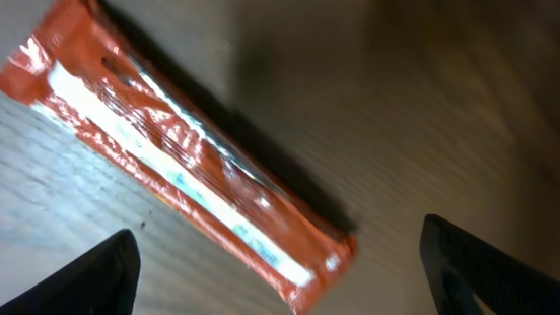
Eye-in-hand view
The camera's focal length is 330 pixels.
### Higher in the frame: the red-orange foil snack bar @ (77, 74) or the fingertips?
the red-orange foil snack bar @ (77, 74)

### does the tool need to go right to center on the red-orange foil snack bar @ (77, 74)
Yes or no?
no

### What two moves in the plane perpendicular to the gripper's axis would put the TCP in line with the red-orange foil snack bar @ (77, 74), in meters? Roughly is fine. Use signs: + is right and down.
[-0.07, -0.04]

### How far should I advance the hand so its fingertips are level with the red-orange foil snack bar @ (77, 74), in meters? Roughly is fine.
0.04

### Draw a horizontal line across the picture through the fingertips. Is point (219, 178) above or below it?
above

